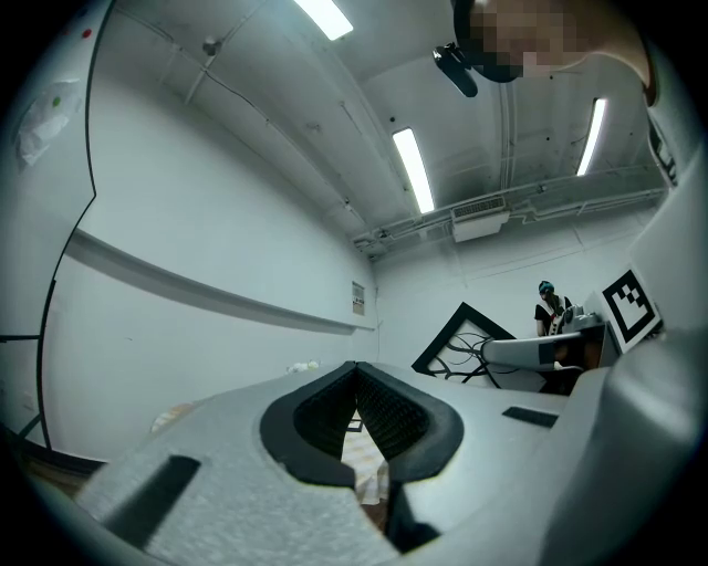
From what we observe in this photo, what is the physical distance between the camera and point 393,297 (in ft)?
10.800

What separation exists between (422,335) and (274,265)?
2.608m

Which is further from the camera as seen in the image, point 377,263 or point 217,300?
point 377,263

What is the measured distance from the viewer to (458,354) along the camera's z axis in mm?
177

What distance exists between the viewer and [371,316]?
10.315 feet

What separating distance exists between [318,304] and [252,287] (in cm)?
83.4

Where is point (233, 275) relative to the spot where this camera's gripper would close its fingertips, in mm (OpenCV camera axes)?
(-977, -84, 1063)

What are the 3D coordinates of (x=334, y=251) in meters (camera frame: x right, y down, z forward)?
(-0.305, -0.437, 2.540)

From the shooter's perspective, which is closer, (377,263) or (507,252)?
(507,252)

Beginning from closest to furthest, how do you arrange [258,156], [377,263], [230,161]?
[230,161]
[258,156]
[377,263]

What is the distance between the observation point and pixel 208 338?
100.5 centimetres

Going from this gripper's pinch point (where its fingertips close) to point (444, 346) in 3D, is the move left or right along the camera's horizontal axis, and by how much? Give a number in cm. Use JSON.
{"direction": "right", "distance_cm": 10.8}

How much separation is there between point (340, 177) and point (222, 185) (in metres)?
1.526

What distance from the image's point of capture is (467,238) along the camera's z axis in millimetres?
2677

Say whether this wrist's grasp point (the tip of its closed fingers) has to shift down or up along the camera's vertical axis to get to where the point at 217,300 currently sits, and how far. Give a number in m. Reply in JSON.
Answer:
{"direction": "down", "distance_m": 0.116}

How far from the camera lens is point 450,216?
257.4 centimetres

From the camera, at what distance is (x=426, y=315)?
9.389ft

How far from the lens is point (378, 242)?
320.7 centimetres

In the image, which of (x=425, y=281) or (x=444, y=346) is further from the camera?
(x=425, y=281)

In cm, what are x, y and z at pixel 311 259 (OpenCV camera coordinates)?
(-54.1, -25.8, 205.1)

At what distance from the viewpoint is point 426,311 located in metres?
2.887

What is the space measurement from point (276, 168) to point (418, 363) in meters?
2.396

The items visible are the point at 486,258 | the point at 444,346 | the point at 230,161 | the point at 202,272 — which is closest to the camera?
the point at 444,346

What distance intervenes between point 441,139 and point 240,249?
2651mm

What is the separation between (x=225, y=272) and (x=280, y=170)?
4.854 feet

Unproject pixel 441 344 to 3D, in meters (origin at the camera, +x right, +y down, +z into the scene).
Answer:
(0.114, 0.085, 0.195)

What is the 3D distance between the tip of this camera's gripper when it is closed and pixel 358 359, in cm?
291.0
